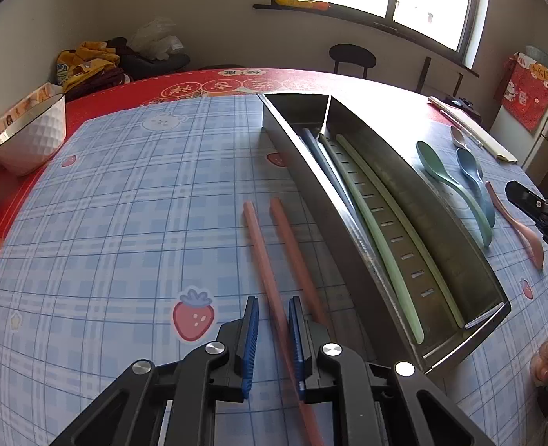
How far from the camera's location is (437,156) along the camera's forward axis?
0.802 ft

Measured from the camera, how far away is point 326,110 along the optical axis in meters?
0.271

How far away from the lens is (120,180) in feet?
0.637

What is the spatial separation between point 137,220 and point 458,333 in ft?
0.821

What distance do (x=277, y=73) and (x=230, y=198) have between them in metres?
0.406

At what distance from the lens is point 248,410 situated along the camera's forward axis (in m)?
0.092

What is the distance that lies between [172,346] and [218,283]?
4.6 centimetres

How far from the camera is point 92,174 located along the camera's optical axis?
200mm

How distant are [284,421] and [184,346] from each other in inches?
2.59

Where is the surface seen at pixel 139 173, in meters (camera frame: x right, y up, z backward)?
(-0.127, 0.049, -0.201)

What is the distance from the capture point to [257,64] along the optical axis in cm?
103.4

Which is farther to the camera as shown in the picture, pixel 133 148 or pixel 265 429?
pixel 133 148

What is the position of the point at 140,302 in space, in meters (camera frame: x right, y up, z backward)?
(-0.081, -0.046, -0.124)

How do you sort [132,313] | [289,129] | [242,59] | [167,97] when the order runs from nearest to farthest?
[132,313], [289,129], [167,97], [242,59]

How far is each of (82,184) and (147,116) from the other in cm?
14.9

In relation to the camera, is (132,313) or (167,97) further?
(167,97)

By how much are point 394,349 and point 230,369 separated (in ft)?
0.251

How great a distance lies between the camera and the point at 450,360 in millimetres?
75

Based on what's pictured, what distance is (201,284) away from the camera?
13.6 cm

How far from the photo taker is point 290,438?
0.271 ft

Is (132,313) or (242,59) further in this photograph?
(242,59)

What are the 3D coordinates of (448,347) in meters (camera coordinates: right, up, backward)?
(0.116, -0.079, -0.112)

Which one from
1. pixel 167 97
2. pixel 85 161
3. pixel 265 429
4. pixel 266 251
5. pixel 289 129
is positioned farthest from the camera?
pixel 167 97
